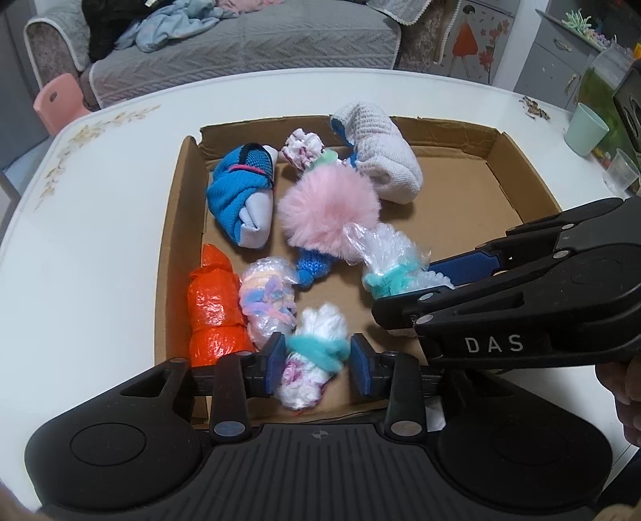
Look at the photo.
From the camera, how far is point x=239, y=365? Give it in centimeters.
Estimated at 9.5 centimeters.

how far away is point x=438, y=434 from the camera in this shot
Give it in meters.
Looks like 0.058 meters.

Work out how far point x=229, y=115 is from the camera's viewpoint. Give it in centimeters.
Maybe 32.3 centimeters.

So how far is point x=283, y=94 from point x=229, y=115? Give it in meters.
They're about 0.082 meters apart.

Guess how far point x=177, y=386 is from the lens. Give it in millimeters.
That's 76 millimeters.

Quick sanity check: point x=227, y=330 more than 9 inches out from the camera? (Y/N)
N

